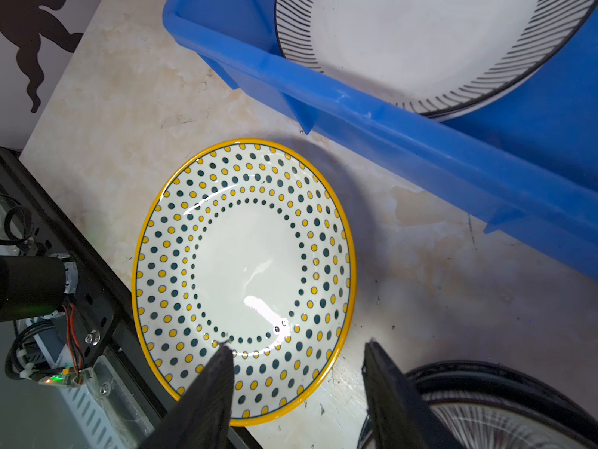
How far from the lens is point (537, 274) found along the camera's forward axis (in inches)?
6.49

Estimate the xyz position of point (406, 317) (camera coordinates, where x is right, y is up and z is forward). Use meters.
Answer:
(0.079, -0.063, 0.187)

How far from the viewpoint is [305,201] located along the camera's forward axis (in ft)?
0.70

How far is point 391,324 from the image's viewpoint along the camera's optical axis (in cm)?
19.0

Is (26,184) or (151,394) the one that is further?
(26,184)

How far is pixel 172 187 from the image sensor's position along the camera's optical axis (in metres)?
0.23

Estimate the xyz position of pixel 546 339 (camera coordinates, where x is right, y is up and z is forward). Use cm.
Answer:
(15.3, -6.6, 16.0)

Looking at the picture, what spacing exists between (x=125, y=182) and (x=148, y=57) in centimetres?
16.3

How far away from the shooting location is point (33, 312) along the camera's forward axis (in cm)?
26.2

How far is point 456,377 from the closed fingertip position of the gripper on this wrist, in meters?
0.07

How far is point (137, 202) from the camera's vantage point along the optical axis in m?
0.30

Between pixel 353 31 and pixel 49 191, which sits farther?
pixel 49 191

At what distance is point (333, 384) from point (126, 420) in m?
0.21

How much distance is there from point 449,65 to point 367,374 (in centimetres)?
18.6

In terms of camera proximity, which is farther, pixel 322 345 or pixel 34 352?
pixel 34 352

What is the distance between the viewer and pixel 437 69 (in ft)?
0.56

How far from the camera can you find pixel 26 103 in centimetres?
42.1

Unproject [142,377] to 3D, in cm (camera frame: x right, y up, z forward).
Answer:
(-15.6, -14.3, 25.6)

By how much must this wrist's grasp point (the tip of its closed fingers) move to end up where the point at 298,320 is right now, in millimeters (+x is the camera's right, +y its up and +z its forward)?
(1, -26, 112)

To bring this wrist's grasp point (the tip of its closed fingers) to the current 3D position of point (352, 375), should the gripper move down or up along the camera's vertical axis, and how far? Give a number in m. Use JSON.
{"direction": "down", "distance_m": 0.060}

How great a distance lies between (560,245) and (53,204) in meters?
0.54

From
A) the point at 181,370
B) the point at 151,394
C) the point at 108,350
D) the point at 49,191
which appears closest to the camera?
the point at 181,370

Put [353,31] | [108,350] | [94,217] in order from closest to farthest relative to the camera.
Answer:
[353,31], [108,350], [94,217]

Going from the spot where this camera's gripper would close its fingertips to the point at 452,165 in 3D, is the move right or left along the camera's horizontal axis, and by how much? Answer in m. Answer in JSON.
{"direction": "right", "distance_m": 0.065}

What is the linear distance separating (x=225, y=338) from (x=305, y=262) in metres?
0.10

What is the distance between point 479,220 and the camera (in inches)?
7.04

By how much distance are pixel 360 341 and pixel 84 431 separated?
0.30m
